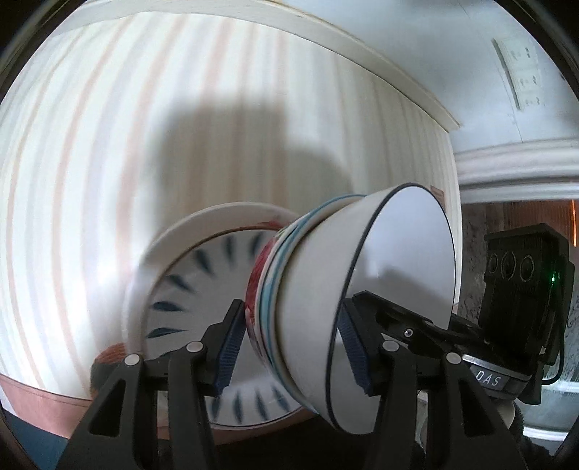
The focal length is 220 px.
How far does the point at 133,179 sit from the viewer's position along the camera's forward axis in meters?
0.141

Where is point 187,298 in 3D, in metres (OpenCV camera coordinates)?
(-0.079, 0.043, 0.150)

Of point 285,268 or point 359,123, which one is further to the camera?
point 359,123

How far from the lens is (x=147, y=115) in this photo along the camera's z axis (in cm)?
14.1

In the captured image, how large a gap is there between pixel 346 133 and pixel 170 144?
197 millimetres

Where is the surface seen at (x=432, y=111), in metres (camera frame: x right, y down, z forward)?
(0.334, -0.309, 0.384)

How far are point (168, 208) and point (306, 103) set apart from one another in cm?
18.2

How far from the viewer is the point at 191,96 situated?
158 millimetres

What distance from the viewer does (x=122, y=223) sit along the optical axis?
0.456 feet

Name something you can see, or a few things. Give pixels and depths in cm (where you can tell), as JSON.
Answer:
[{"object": "wall", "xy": [488, 72]}, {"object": "striped cloth", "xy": [108, 162], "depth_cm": 12.8}]

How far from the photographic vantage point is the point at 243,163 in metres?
0.186

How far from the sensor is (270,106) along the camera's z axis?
195mm

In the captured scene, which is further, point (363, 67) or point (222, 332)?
point (363, 67)

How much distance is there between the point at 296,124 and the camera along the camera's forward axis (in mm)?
210

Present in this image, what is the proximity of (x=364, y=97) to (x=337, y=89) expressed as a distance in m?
0.052

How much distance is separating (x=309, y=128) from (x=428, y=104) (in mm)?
391

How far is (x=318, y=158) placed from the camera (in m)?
0.223
